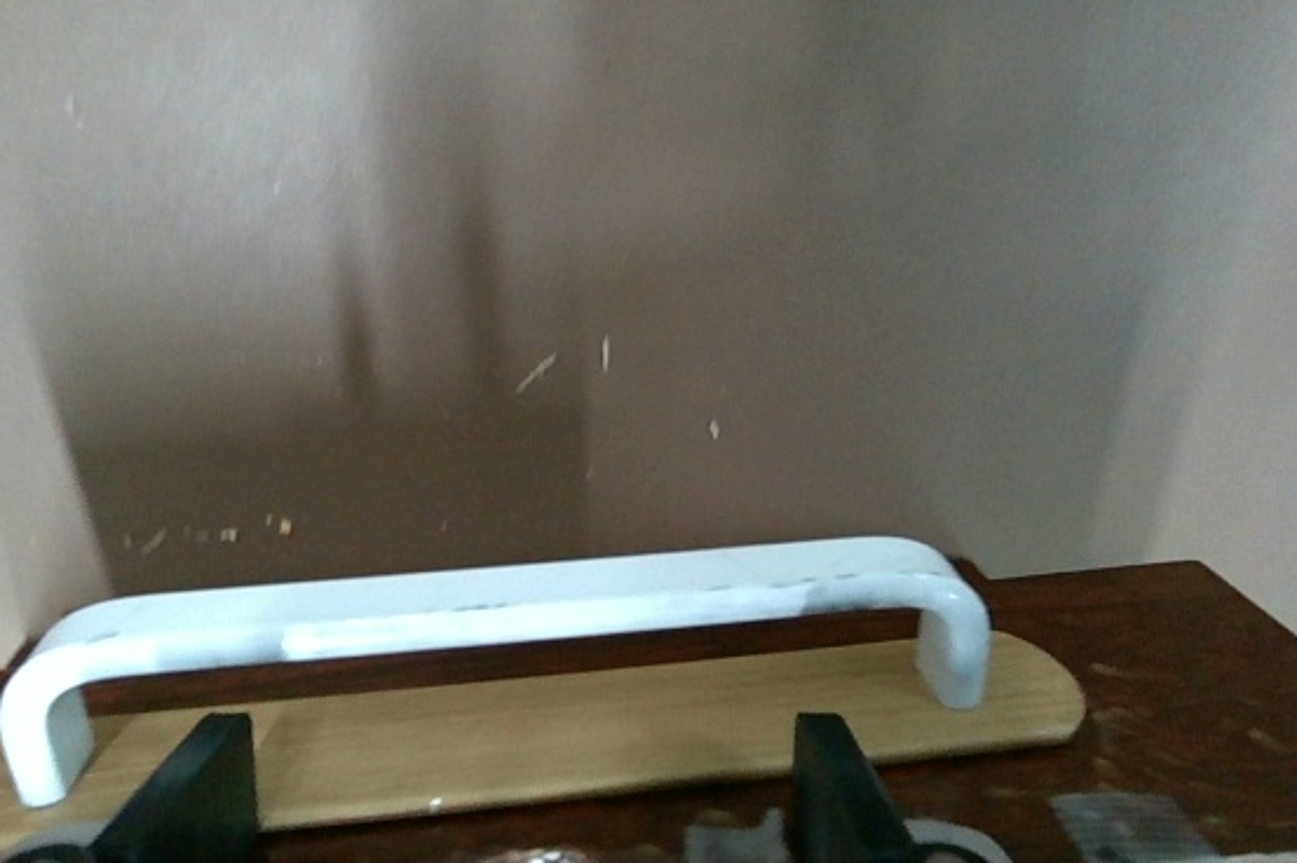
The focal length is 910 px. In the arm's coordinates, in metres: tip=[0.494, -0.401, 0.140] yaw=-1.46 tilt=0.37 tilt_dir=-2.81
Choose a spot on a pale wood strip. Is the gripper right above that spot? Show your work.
Pale wood strip: at (526, 739)
Where the gripper would land: (505, 391)
Error right in the picture ~ 0.001 m
Error up in the picture ~ -0.018 m
Picture right, in the arm's axes = (cos(yaw), sin(yaw)) = (cos(-1.46), sin(-1.46)) = (0.111, -0.994)
Picture up, in the arm's axes = (-sin(yaw), cos(yaw)) = (0.994, 0.111)
Move = error right * picture right + error up * picture up = 0.001 * (0.111, -0.994) + (-0.018) * (0.994, 0.111) = (-0.018, -0.003) m
Goal = tip + move = (0.494, -0.401) + (-0.018, -0.003) = (0.476, -0.404) m
Distance to move = sqrt((-0.018)**2 + (-0.003)**2) = 0.018 m
Lined up (within 0.02 m)? 0.018 < 0.02, so yes
